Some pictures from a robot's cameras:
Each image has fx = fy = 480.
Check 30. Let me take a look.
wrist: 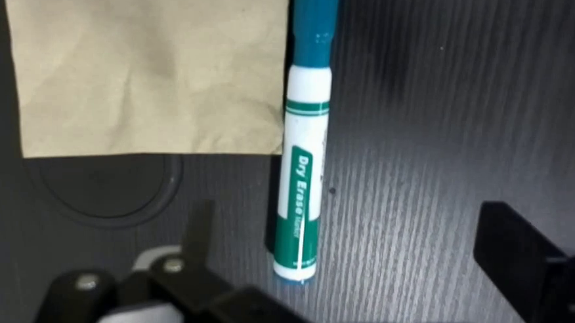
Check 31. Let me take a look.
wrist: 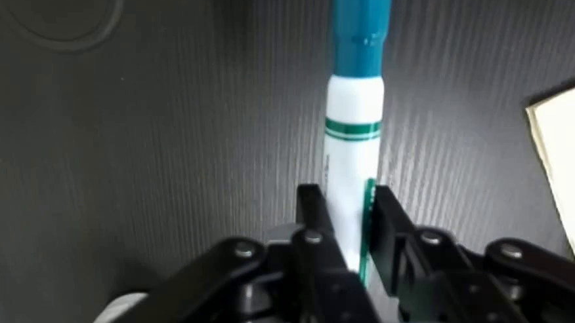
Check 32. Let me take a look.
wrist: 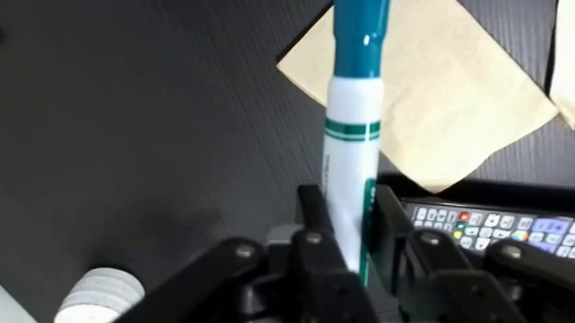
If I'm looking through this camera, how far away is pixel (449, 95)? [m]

Depth: 0.346 m.

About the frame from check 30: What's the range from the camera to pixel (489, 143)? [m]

Somewhere near 0.220 m.

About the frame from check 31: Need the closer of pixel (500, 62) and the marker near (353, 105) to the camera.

Looks like the marker near (353, 105).

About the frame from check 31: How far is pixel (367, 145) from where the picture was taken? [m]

I'd say 0.150 m.

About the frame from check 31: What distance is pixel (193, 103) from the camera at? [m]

Close to 0.273 m.

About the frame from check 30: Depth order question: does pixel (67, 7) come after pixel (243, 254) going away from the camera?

no

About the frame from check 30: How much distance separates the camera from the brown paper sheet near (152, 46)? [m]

Depth: 0.190 m.

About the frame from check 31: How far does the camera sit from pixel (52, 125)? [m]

0.275 m.

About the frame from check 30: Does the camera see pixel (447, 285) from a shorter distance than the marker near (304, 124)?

no

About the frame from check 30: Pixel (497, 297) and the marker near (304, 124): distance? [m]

approx 0.145 m

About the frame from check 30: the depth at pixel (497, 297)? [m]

It's roughly 0.253 m from the lens.

